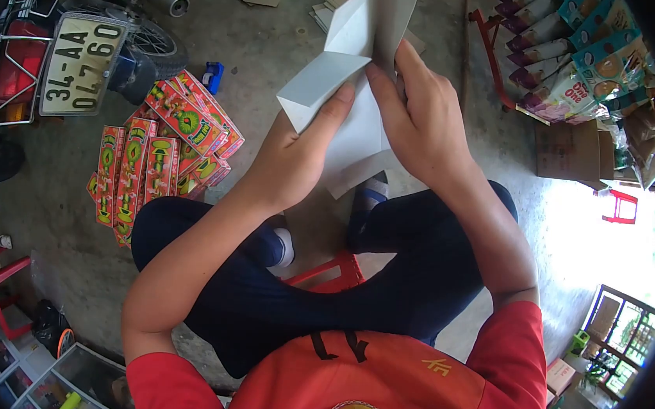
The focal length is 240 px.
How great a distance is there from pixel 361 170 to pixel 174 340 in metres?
0.977

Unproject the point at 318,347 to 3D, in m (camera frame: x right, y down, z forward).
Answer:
(-0.010, 0.200, 0.294)

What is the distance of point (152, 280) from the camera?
0.190m

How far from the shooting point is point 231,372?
12.81 inches

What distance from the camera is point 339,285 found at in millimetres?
577

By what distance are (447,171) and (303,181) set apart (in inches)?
4.72

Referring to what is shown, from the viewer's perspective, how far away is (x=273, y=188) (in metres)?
0.182

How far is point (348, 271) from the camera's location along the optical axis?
63.1 cm

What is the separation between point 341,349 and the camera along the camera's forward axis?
28.0 cm

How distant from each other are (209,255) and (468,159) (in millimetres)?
249

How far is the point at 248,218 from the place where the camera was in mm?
195

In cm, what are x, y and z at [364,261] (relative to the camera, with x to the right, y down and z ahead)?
(12.7, 19.1, 79.0)

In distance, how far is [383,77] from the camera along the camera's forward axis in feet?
0.582

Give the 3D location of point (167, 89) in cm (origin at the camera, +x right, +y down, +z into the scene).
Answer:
(-41.2, -30.0, 47.2)

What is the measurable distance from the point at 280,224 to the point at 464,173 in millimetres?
551

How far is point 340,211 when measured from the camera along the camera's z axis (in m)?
0.771
